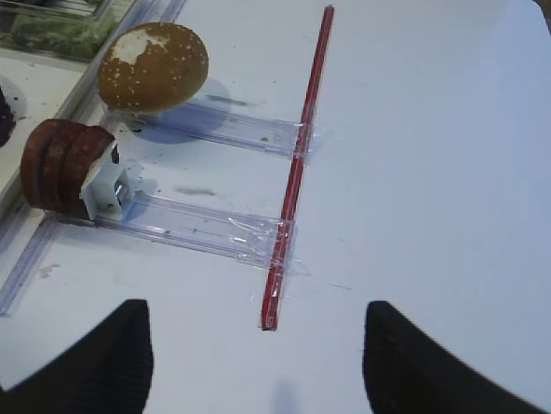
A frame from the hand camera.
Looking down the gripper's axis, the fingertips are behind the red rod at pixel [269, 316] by 15.6cm.
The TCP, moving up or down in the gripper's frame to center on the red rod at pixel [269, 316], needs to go 10.3cm down.
